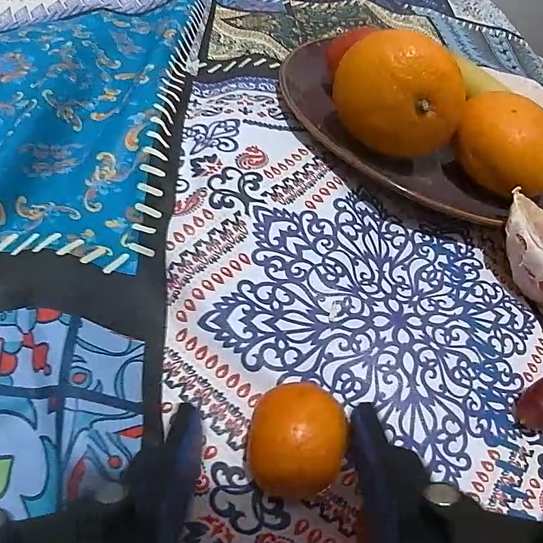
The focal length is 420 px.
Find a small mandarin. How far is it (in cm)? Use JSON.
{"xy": [297, 439], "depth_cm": 10.9}
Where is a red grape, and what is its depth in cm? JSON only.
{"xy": [542, 400], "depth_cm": 13.6}
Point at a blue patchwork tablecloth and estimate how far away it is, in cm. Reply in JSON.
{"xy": [3, 140], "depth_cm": 15.8}
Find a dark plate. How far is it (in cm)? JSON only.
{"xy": [312, 93], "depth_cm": 21.5}
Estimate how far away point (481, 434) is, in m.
0.139
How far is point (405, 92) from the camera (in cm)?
16.5
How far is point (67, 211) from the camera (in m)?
0.167
